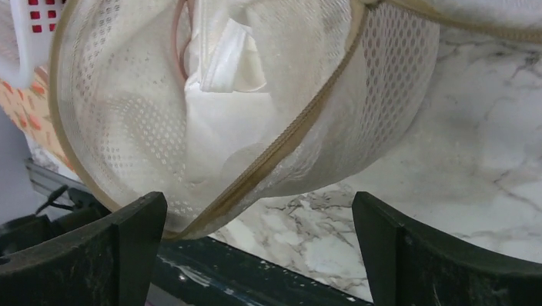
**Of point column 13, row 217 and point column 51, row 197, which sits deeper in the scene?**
point column 13, row 217

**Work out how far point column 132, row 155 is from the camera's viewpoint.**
about 17.7 centimetres

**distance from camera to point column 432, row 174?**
about 20.5 centimetres

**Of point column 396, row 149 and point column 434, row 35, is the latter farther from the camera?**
no

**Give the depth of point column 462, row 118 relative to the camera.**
about 18.6 centimetres

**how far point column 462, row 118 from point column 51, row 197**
about 58.5 centimetres

